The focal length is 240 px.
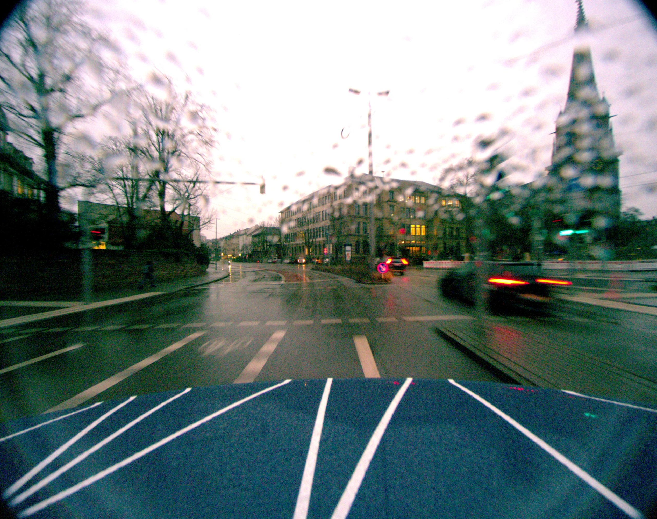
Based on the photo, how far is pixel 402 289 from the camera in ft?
38.9

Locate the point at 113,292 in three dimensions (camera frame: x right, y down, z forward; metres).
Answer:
(-12.23, 1.85, 13.53)

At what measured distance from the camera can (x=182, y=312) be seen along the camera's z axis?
27.2 ft

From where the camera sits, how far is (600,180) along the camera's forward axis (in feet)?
240

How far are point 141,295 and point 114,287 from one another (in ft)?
13.2

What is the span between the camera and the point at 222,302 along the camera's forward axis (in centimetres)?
1011

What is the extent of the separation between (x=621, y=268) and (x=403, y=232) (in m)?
43.1

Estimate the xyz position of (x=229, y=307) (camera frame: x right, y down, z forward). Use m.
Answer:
(-3.68, 1.80, 8.79)

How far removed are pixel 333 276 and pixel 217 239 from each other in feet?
88.7

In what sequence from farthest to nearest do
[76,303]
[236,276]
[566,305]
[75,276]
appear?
[236,276] → [75,276] → [76,303] → [566,305]

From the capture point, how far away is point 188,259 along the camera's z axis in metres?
22.5

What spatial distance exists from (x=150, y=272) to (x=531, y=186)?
58976mm

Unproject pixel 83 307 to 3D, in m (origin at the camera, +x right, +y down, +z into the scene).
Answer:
(-9.89, 1.94, 9.62)

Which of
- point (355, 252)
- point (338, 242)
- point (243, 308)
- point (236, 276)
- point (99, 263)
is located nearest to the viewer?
point (243, 308)

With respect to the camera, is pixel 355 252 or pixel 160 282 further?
pixel 355 252

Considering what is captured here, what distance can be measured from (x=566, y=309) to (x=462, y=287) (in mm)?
2858

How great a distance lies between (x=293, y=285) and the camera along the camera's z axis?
51.8ft

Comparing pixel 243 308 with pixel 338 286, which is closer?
pixel 243 308

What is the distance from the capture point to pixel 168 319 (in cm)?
733

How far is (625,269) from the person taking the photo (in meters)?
23.5

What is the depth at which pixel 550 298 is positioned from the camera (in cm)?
516

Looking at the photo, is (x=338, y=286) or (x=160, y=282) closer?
(x=338, y=286)

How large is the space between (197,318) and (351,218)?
1958 inches
